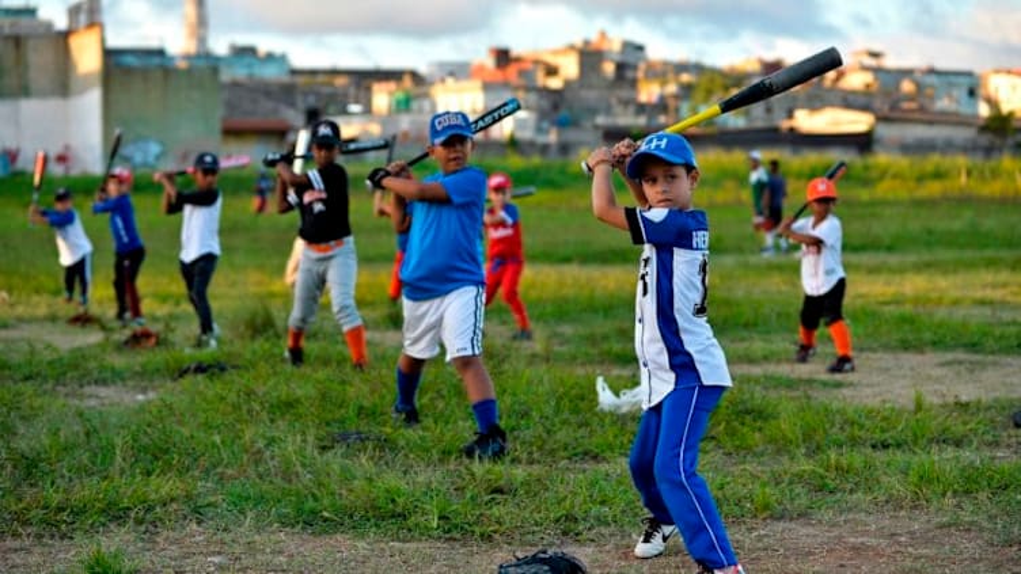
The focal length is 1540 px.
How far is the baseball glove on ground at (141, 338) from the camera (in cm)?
1430.5
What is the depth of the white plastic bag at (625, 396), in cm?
992.2
